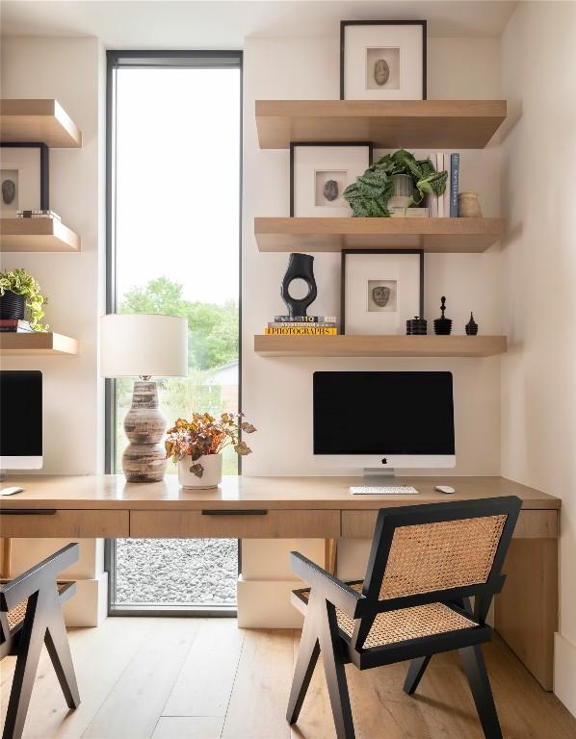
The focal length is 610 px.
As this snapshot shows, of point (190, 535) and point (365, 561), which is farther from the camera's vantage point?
point (365, 561)

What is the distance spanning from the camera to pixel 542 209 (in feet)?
7.82

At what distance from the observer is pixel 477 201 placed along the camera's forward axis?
2641 mm

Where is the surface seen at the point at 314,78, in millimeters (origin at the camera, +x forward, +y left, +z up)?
(2896, -126, 1381)

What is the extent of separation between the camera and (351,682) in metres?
2.29

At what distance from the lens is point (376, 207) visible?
258 cm

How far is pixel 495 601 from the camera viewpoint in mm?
2771

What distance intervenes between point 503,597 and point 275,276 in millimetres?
1770

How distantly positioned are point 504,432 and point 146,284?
6.05 feet

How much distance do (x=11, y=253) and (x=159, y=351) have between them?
968mm

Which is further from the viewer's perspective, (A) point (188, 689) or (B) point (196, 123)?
(B) point (196, 123)

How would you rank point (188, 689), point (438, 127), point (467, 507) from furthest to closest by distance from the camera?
point (438, 127), point (188, 689), point (467, 507)

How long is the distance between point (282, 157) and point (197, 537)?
1.78 metres

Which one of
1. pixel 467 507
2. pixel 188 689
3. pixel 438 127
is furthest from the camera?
pixel 438 127

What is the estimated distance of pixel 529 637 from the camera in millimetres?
2381

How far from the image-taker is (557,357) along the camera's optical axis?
2238 mm

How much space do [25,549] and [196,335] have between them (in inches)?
50.6

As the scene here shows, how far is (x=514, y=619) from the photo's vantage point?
2535mm

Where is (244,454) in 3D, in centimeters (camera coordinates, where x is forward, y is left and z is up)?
(248, 18, -35)

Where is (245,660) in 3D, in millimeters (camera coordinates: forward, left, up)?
(2463, 173, -1174)

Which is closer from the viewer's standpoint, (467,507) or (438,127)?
(467,507)

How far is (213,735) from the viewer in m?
1.95

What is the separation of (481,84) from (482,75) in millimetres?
40
